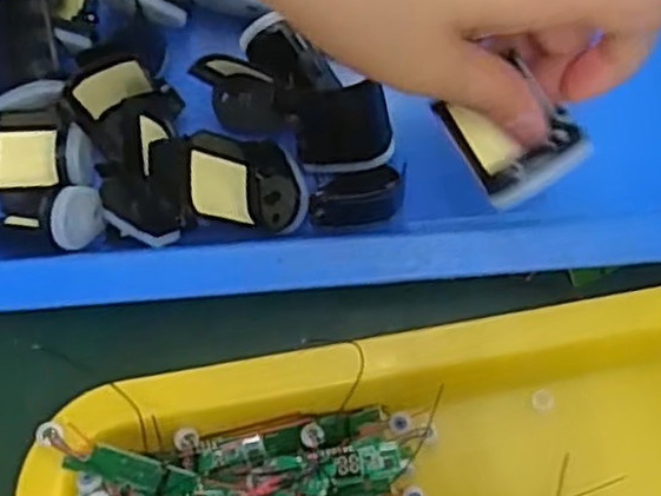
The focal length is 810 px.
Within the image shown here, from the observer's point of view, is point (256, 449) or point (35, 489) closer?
point (35, 489)

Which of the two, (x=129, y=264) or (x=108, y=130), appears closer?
(x=129, y=264)

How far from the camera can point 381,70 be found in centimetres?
22.3

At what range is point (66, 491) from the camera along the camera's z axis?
268 millimetres

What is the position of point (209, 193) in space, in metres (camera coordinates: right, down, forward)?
(-0.042, -0.019, 0.291)

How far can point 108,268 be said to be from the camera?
0.28 meters

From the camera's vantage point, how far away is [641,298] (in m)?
0.28

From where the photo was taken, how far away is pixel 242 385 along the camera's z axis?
0.27 m

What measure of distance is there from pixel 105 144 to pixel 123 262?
0.07 meters

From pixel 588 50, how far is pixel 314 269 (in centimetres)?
11.3

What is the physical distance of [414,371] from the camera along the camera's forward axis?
0.27 meters

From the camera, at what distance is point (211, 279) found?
274 millimetres

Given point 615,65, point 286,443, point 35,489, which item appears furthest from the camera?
point 286,443

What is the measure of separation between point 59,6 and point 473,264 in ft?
0.62

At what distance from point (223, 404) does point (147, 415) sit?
0.02m

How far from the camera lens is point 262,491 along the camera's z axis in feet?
0.93

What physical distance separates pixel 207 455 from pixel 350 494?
5.2 cm

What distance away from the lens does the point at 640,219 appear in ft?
0.90

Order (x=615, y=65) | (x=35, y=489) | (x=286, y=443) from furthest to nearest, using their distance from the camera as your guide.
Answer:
(x=286, y=443) > (x=35, y=489) > (x=615, y=65)

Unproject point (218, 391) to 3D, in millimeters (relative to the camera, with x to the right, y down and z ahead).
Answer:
(-36, 47, 273)

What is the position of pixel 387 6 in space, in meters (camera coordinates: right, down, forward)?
(0.015, -0.063, 0.209)

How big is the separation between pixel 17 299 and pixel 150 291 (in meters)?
0.04

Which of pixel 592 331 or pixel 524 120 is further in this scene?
pixel 592 331
